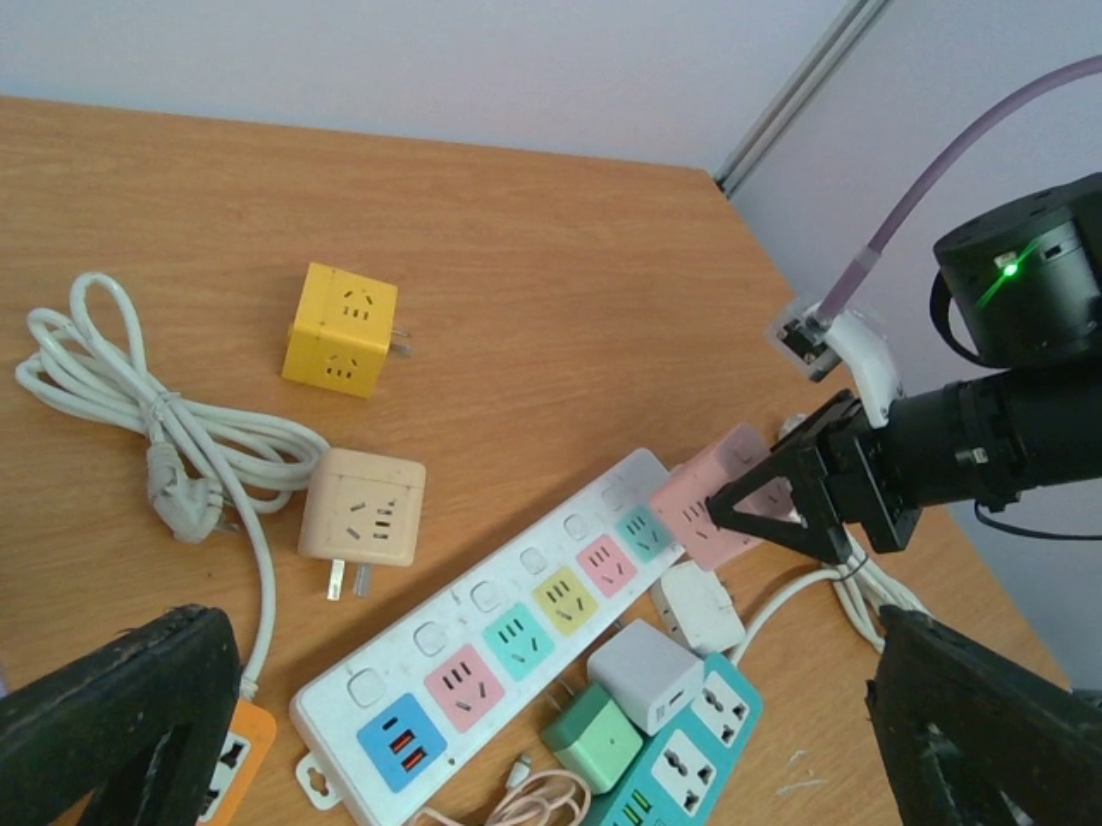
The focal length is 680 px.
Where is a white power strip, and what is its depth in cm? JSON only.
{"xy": [391, 721], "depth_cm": 33.1}
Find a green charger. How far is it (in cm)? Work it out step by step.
Position in the image: (594, 740)
Opposite edges: (564, 708), (625, 769)
Span in pixels = √((625 − 564)² + (769 − 708)²) = 86 px
True span ≈ 4.6 cm
Distance from the camera = focal length × true span ÷ span in pixels = 680 × 4.6 ÷ 86 = 36.4 cm
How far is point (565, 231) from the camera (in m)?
0.677
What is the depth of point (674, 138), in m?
0.819
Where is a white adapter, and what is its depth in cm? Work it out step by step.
Position in the image: (651, 678)
Opposite edges: (612, 639), (683, 707)
Span in pixels = √((683 − 612)² + (707 − 639)²) = 98 px
True span ≈ 5.6 cm
Distance from the camera = focal length × true span ÷ span in pixels = 680 × 5.6 ÷ 98 = 38.9 cm
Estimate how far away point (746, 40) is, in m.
0.729
